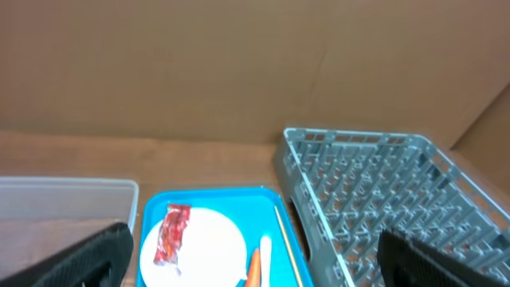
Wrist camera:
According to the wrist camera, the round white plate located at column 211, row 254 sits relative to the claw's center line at 323mm down.
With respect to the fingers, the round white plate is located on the left.
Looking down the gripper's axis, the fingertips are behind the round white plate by 270mm.
